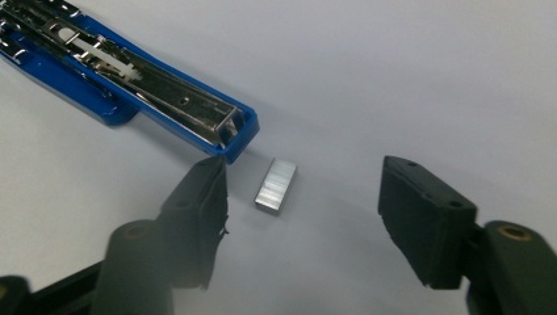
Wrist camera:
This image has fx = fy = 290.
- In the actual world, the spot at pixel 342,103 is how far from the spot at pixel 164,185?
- It comes to 106 mm.
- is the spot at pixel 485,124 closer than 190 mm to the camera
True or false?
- True.
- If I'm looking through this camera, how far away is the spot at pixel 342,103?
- The camera is 161 mm from the spot at pixel 342,103.
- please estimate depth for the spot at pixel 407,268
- 121 mm.
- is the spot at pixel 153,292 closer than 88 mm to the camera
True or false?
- True.
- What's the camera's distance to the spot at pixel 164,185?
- About 148 mm from the camera.
